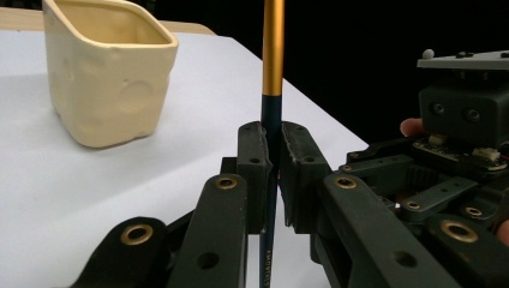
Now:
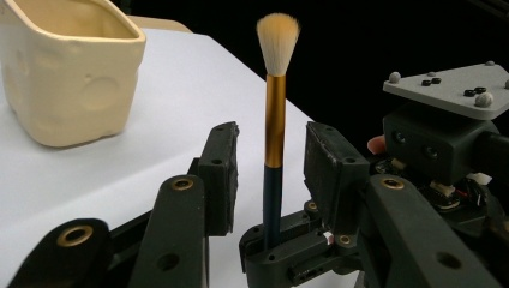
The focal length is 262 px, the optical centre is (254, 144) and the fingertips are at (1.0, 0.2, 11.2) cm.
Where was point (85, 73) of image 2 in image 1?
[123, 78]
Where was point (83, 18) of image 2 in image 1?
[119, 25]
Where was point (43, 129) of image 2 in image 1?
[84, 130]
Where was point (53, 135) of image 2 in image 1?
[93, 136]
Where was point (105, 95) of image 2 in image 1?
[139, 98]
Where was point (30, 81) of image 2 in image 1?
[74, 86]
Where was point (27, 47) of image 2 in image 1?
[73, 55]
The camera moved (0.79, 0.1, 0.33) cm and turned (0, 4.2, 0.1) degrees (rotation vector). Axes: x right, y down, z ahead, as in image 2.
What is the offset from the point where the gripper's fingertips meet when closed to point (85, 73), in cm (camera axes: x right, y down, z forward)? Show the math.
In image 1: (123, 78)
Lens distortion: small
Corrected for the turn = (123, 78) rotated by (0, -4.2, -0.1) degrees = (98, 76)
Parallax in x = 98 − 85 = 13 px
Pixels from centre = 98 − 254 = -156 px
Depth = (focal length × move right − pixels from centre × move ahead) ÷ parallax = (262 × 0.79 − (-156) × 0.33) ÷ 13 = (206.98 − (-51.48)) ÷ 13 = 258.46 ÷ 13 = 19.9 cm
Right of the camera = (x − centre x) × depth ÷ focal length = (85 − 254) × 19.9 ÷ 262 = -12.8 cm
Down from the camera = (y − centre y) × depth ÷ focal length = (73 − 144) × 19.9 ÷ 262 = -5.4 cm
From the fingertips = (right, down, depth) − fingertips = (-12.8, -5.4, 19.9) − (1.0, 0.2, 11.2) = (-13.8, -5.6, 8.7) cm
Would the fingertips close on that exact spot? no
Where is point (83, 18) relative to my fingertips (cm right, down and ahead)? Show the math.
In image 1: (119, 25)
Lens distortion: small, but the point shifts too little to triangulate reliably
Depth ≈ 23.6 cm
Right of the camera ≈ -15.6 cm
Down from the camera ≈ -11.5 cm
From the fingertips = (right, down, depth) − fingertips = (-15.6, -11.5, 23.6) − (1.0, 0.2, 11.2) = (-16.6, -11.7, 12.4) cm
Would the fingertips close on that exact spot? no
